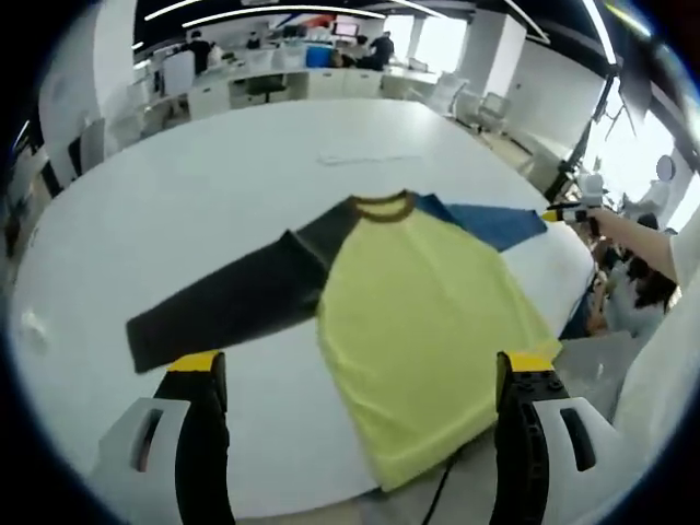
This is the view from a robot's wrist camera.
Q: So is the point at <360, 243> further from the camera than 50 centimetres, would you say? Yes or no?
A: No.
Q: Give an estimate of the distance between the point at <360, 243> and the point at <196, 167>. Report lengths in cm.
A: 47.1 centimetres.
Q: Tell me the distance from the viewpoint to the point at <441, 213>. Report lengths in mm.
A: 443 millimetres.
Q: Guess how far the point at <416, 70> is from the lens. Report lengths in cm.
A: 316.9 centimetres.
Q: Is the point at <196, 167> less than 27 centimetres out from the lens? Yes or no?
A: No.
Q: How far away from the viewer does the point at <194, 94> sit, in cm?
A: 130.0 centimetres.
